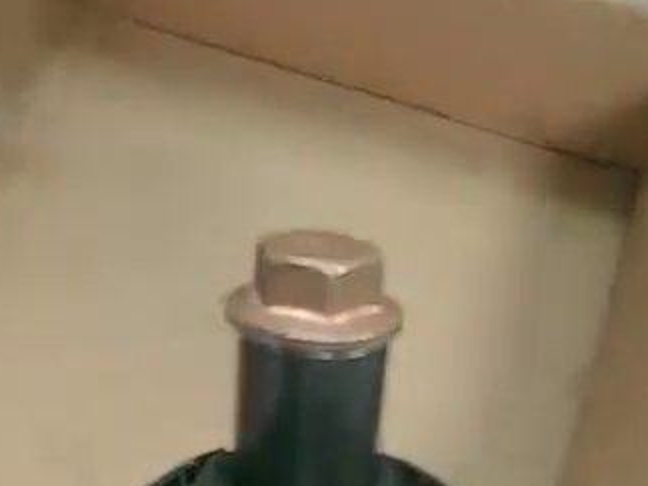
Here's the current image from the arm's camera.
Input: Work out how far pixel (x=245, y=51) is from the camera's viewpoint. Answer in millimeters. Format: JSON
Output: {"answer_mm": 213}
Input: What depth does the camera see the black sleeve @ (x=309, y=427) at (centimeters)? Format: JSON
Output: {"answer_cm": 10.3}
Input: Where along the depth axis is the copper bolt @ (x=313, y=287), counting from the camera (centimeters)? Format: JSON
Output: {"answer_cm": 9.9}
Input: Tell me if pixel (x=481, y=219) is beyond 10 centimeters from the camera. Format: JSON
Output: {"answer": true}
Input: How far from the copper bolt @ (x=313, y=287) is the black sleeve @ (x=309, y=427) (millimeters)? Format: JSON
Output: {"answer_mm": 17}
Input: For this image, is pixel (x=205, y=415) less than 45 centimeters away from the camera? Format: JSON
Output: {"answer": true}
